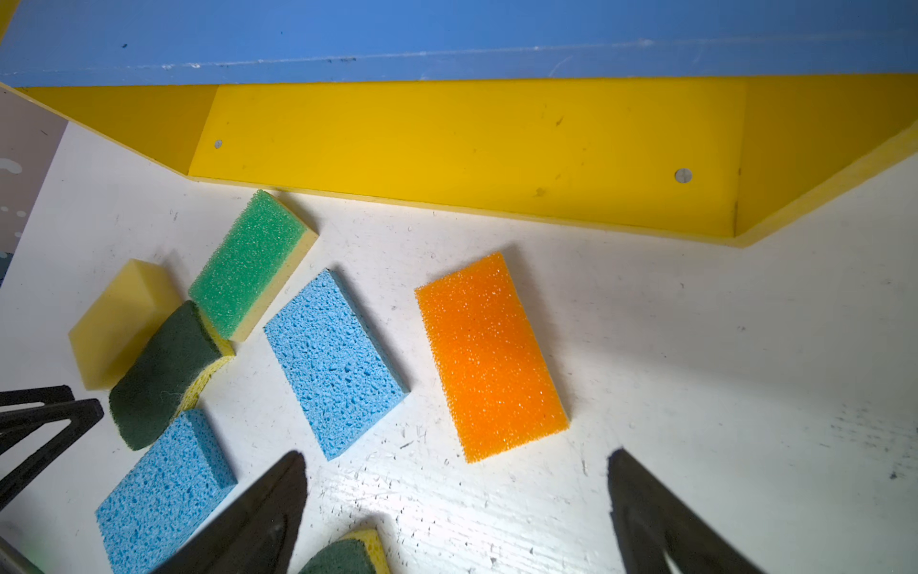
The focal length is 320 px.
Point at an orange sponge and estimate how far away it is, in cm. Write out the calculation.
Pixel: (489, 355)
Edge pixels: (439, 374), (535, 339)
Size in the image = √((535 − 439)² + (374 − 339)²) = 102 px
True size ≈ 6.8 cm
Distance from the camera = focal length × true size / size in the image = 320 × 6.8 / 102 = 21.3 cm
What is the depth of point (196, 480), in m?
0.26
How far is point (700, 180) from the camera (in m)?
0.20
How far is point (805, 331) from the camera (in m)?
0.18
